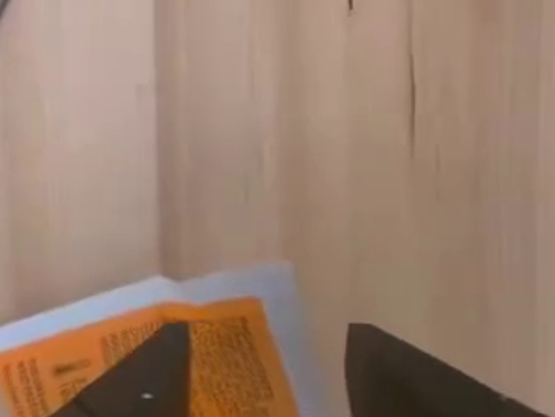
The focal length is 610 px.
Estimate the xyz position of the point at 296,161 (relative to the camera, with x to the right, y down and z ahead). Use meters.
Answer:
(0.004, -0.010, 0.135)

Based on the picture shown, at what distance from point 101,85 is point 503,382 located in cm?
11.2

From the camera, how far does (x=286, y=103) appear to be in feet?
0.440

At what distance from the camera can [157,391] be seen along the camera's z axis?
0.073 metres

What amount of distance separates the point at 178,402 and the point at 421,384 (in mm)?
33

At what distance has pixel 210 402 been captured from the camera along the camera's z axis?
134 mm

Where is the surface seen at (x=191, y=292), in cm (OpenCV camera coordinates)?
(-1.9, 1.9, 13.4)

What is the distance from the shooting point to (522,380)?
0.467ft

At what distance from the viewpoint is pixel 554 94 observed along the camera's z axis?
14.0cm

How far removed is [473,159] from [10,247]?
0.104 m

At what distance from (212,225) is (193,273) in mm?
12

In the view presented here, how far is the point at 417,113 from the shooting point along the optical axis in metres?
0.137

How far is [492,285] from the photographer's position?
0.461ft

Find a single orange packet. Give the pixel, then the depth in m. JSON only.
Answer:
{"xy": [238, 410], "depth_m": 0.134}

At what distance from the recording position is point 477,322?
0.141 m
